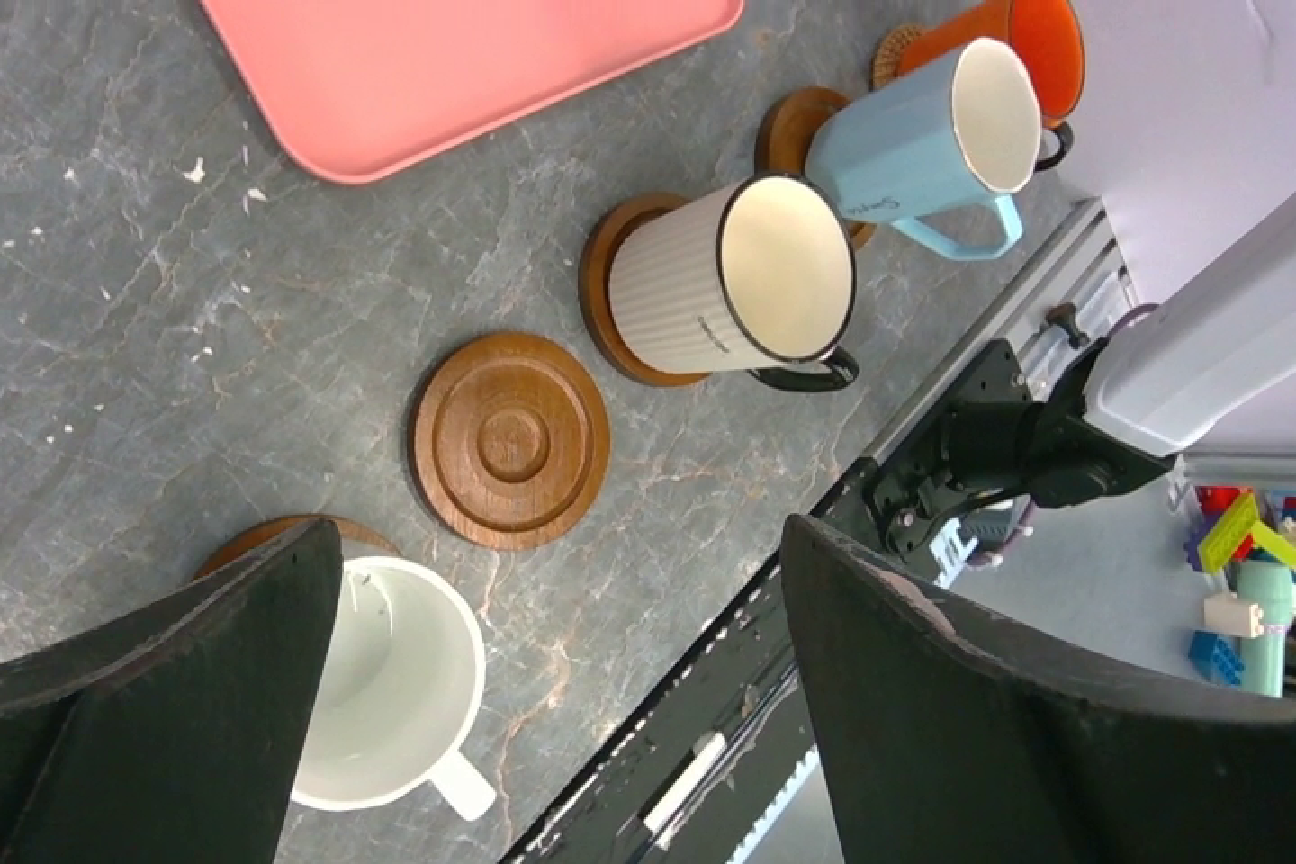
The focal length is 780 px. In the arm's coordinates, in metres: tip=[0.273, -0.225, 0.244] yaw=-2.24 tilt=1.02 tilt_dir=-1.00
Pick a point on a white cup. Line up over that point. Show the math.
White cup: pixel (404, 675)
Going straight down, the gripper lands at: (320, 500)
Offset right in the picture ≈ 0.029 m
Offset up in the picture ≈ -0.075 m
Picture right, in the arm's axes = (cos(yaw), sin(yaw)) = (cos(-2.24), sin(-2.24)) = (-0.620, -0.784)
Picture up, in the arm's axes = (-sin(yaw), cos(yaw)) = (0.784, -0.620)
Move = offset right × picture right + offset up × picture up = 0.029 × (-0.620, -0.784) + (-0.075) × (0.784, -0.620) = (-0.077, 0.024) m
Target = tip + move = (0.273, -0.225) + (-0.077, 0.024) = (0.196, -0.201) m
Distance to move = √((-0.077)² + 0.024²) = 0.081 m
Lined up already (within 0.02 m)? 0.081 ≥ 0.02, so no
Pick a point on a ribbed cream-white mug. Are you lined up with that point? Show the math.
Ribbed cream-white mug: pixel (731, 283)
Going straight down, the gripper lands at: (320, 500)
Offset right in the picture ≈ 0.176 m
Offset up in the picture ≈ 0.102 m
Picture right, in the arm's axes = (cos(yaw), sin(yaw)) = (cos(-2.24), sin(-2.24)) = (-0.620, -0.784)
Picture up, in the arm's axes = (-sin(yaw), cos(yaw)) = (0.784, -0.620)
Move = offset right × picture right + offset up × picture up = 0.176 × (-0.620, -0.784) + 0.102 × (0.784, -0.620) = (-0.029, -0.201) m
Target = tip + move = (0.273, -0.225) + (-0.029, -0.201) = (0.244, -0.426) m
Distance to move = √((-0.029)² + (-0.201)²) = 0.203 m
Lined up (within 0.02 m)? 0.203 ≥ 0.02, so no
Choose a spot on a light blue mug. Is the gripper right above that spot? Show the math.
Light blue mug: pixel (922, 152)
Going straight down, the gripper lands at: (320, 500)
Offset right in the picture ≈ 0.293 m
Offset up in the picture ≈ 0.183 m
Picture right, in the arm's axes = (cos(yaw), sin(yaw)) = (cos(-2.24), sin(-2.24)) = (-0.620, -0.784)
Picture up, in the arm's axes = (-sin(yaw), cos(yaw)) = (0.784, -0.620)
Move = offset right × picture right + offset up × picture up = 0.293 × (-0.620, -0.784) + 0.183 × (0.784, -0.620) = (-0.038, -0.343) m
Target = tip + move = (0.273, -0.225) + (-0.038, -0.343) = (0.235, -0.568) m
Distance to move = √((-0.038)² + (-0.343)²) = 0.345 m
Lined up (within 0.02 m)? 0.345 ≥ 0.02, so no
